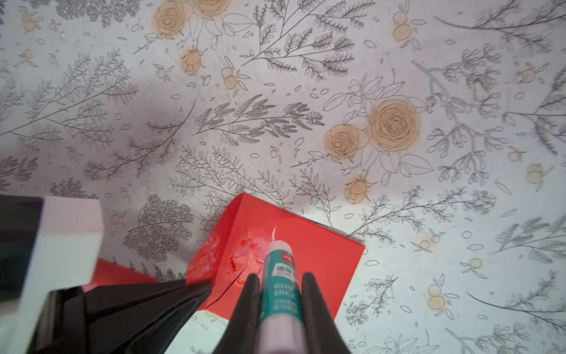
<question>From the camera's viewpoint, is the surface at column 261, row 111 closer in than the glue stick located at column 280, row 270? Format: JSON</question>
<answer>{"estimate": false}</answer>
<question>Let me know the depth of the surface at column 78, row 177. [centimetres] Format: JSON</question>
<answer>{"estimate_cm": 18.7}</answer>
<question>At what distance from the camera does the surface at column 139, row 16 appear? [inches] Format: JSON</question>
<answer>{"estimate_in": 6.5}</answer>
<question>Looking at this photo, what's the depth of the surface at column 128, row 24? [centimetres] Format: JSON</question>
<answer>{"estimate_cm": 16.6}</answer>
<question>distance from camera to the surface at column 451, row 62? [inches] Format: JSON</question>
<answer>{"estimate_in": 5.8}</answer>
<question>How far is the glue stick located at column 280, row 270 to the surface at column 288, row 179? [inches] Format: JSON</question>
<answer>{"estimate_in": 3.6}</answer>
